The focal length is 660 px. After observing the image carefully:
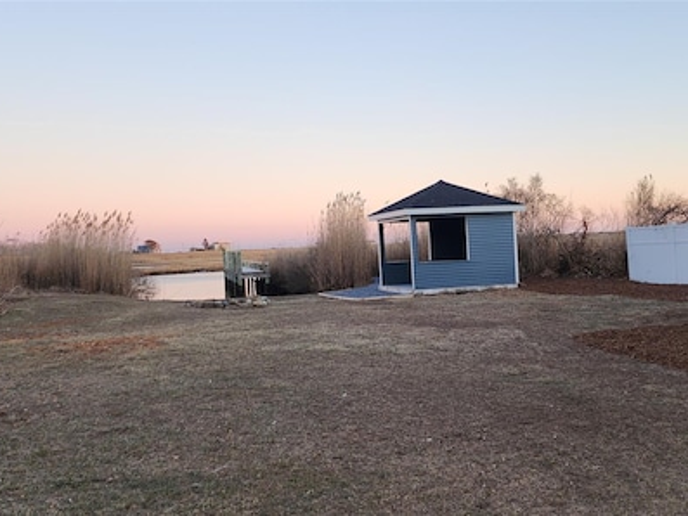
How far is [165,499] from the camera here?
327cm

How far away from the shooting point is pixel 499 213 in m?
16.0

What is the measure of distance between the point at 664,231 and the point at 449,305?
254 inches

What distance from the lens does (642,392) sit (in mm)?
5101

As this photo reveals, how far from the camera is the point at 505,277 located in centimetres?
1617

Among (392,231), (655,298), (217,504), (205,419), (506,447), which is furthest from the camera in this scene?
(392,231)

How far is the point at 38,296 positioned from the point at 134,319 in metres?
4.82

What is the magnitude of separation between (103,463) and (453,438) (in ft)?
6.75

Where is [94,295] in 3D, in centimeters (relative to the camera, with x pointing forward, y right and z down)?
(1668, -606, 91)

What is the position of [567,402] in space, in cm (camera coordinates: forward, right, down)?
(487, 168, 109)

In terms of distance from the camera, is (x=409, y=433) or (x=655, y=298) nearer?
(x=409, y=433)

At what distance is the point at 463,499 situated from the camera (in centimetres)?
312

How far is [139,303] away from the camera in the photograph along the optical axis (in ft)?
48.4

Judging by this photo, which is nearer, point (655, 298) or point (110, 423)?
point (110, 423)

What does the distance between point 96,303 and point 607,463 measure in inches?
485

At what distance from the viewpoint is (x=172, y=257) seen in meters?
56.9

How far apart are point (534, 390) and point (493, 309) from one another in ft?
21.0

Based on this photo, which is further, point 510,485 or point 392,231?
point 392,231

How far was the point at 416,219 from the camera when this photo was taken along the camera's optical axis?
16.2m

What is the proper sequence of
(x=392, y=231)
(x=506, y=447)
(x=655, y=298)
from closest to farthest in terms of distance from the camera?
(x=506, y=447) → (x=655, y=298) → (x=392, y=231)

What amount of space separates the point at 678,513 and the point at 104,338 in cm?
779

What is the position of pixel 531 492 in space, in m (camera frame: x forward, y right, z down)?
(3.17, 0.91, 1.14)

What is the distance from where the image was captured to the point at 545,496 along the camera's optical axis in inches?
123
